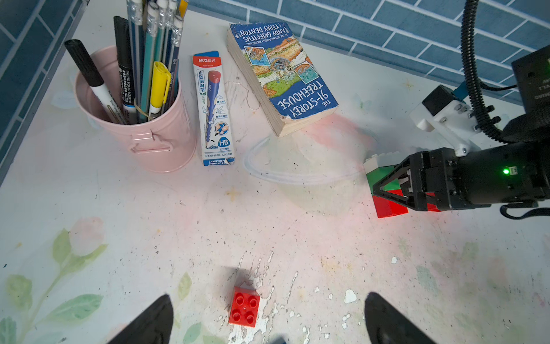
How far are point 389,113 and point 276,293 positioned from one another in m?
0.409

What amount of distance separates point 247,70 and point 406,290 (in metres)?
0.437

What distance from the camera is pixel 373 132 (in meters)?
0.409

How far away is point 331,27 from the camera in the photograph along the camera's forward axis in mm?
456

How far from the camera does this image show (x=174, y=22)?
16.8 centimetres

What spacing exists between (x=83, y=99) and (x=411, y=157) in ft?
1.181

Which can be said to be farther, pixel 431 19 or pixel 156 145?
pixel 431 19

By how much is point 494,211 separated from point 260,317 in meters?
0.515

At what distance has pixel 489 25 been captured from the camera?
0.435m

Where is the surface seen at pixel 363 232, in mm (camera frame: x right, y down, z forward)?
(149, 97, 331)

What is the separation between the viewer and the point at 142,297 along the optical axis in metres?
0.231

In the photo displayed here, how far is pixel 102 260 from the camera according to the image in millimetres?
235

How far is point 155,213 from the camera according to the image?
0.873ft

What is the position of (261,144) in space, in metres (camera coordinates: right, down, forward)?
(-0.024, -0.042, 0.339)

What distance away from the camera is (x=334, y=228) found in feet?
1.053

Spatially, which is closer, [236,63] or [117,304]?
[117,304]

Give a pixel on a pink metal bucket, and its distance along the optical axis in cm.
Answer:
(152, 141), 20.5 cm

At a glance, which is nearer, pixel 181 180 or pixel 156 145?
pixel 156 145

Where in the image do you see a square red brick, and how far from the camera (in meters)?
[244, 306], 0.220 meters
